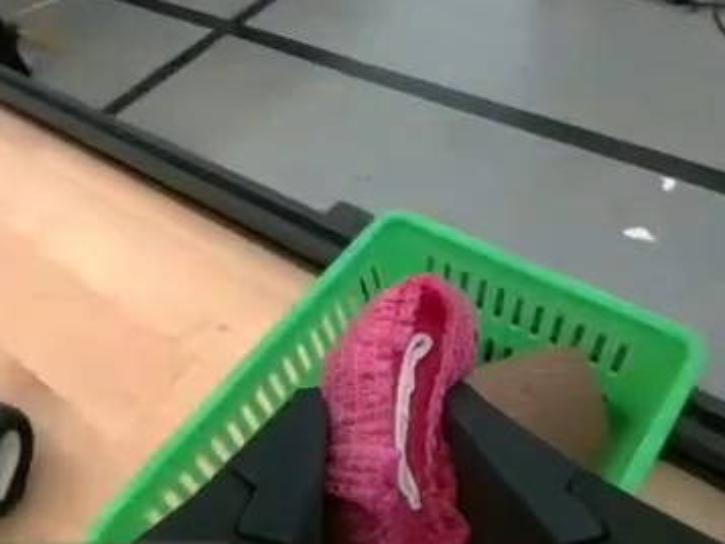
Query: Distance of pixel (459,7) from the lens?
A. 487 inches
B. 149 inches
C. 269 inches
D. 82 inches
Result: D
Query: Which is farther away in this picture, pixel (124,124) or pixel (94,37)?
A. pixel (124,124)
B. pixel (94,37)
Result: B
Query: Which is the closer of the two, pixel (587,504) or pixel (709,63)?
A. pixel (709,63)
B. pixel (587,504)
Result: B
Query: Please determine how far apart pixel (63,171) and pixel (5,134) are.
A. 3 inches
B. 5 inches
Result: A
